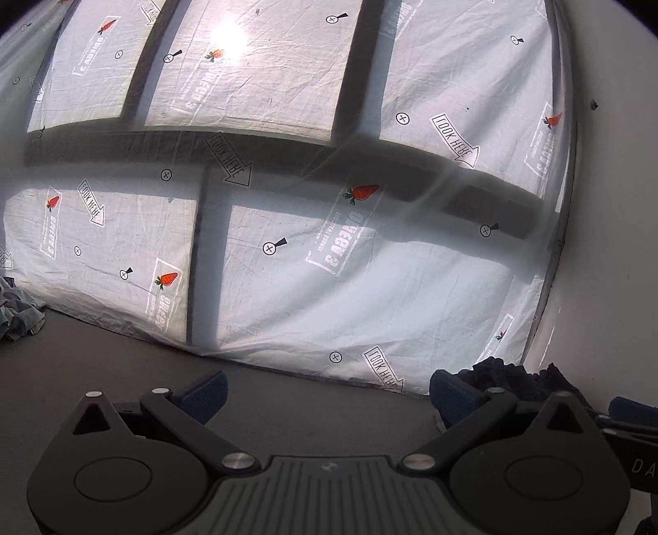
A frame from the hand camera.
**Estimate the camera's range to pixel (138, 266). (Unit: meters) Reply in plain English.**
About 0.661 m.

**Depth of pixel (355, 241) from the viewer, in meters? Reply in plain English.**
It's 0.636 m away.

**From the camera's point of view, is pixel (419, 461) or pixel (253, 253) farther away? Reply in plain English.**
Pixel (253, 253) is the farther one.

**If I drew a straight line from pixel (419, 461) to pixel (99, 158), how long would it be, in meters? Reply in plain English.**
Best guess: 0.876 m.

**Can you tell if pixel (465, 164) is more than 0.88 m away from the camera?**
no

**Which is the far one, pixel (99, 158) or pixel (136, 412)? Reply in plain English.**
It would be pixel (99, 158).

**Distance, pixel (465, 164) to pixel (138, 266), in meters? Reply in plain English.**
0.807 m

